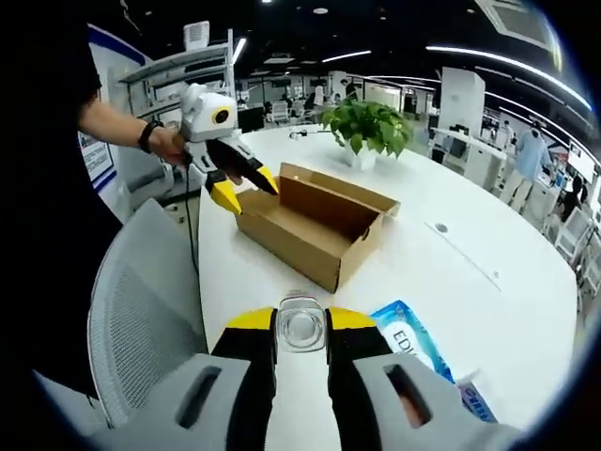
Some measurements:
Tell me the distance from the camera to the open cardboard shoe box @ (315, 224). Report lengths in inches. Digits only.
19.1
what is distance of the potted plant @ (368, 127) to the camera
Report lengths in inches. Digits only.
25.0
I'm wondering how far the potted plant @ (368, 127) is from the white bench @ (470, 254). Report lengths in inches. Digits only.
21.2
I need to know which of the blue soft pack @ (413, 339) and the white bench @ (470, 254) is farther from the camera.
white bench
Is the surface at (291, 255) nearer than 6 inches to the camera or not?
No
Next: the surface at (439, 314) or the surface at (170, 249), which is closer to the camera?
surface at (439, 314)
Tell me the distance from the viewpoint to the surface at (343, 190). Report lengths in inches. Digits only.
23.0
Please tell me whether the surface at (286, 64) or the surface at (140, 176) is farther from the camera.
surface at (286, 64)
